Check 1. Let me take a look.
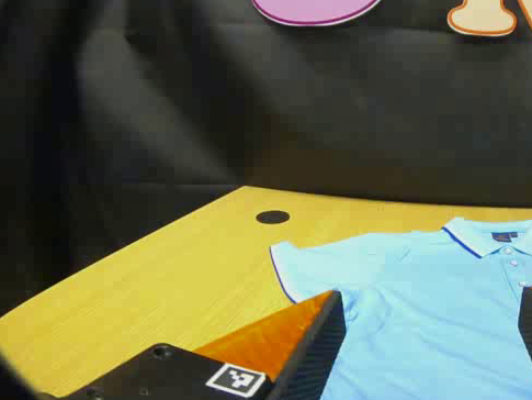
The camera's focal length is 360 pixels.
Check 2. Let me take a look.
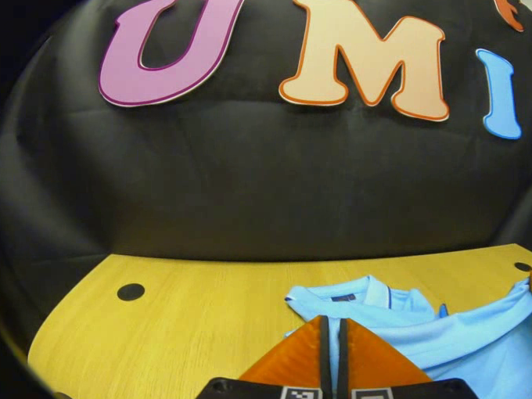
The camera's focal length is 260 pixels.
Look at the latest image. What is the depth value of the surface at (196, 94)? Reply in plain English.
Maybe 37.3 cm.
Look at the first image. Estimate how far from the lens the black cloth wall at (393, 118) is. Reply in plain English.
Approximately 52.6 cm.
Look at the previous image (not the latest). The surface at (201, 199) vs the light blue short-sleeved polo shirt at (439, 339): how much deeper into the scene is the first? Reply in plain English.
My estimate is 50.3 cm.
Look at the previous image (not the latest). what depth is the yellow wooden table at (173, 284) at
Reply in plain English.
I'd estimate 38.8 cm.
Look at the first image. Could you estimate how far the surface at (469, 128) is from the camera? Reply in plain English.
47.2 cm.
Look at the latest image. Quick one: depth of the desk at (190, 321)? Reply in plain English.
30.3 cm, roughly.
